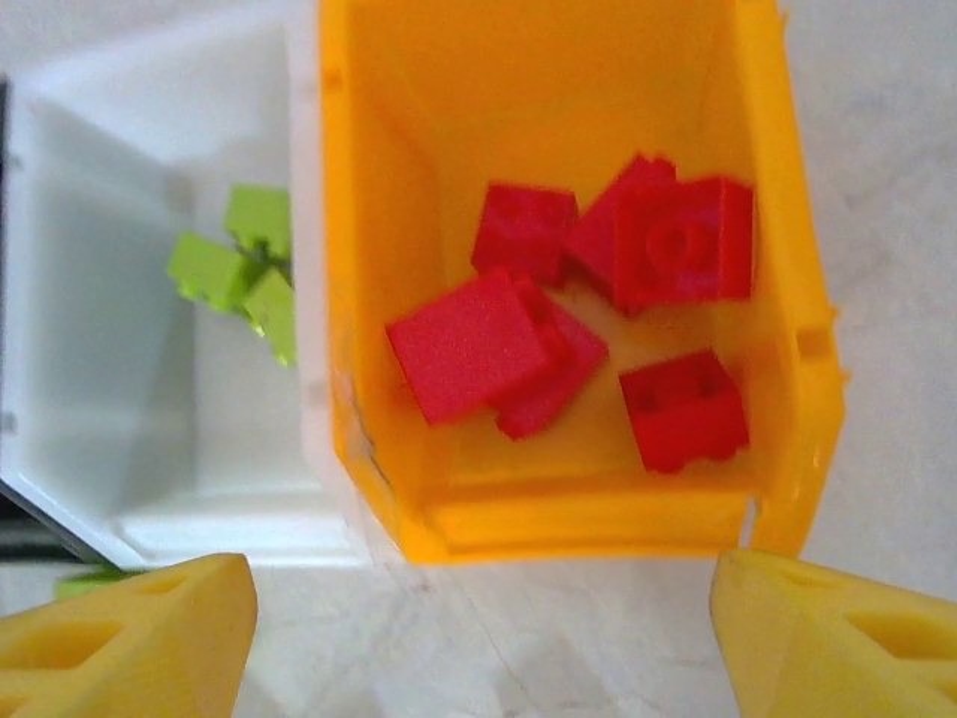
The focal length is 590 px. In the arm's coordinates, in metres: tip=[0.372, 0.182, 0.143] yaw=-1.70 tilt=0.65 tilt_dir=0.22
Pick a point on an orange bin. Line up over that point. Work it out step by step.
Orange bin: at (568, 518)
Where the gripper would land: (553, 520)
Gap right in the picture ≈ 0.004 m
Gap up in the picture ≈ 0.001 m
Picture right, in the arm's axes = (cos(yaw), sin(yaw)) = (cos(-1.70), sin(-1.70)) = (-0.129, -0.992)
Picture up, in the arm's axes = (-sin(yaw), cos(yaw)) = (0.992, -0.129)
Move = gap right × picture right + gap up × picture up = 0.004 × (-0.129, -0.992) + 0.001 × (0.992, -0.129) = (0.000, -0.004) m
New position = tip + move = (0.372, 0.182) + (0.000, -0.004) = (0.372, 0.178) m
Length of the move = √(0.000² + (-0.004)²) = 0.004 m
Lined up before moving (within 0.02 m)? 0.004 < 0.02, so yes
